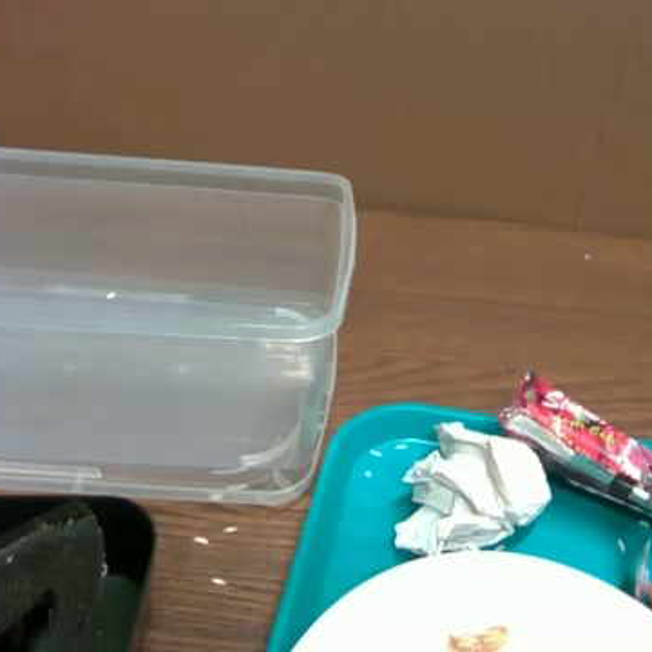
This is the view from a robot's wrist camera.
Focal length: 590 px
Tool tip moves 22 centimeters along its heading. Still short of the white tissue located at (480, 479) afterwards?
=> no
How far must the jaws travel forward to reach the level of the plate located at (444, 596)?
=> 0.100 meters from the fingertips.
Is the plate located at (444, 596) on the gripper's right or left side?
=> Looks like right.
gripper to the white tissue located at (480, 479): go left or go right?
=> Confirmed: right.
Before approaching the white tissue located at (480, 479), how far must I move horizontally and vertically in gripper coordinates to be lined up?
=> Shift 0.046 meters right and 0.114 meters down.
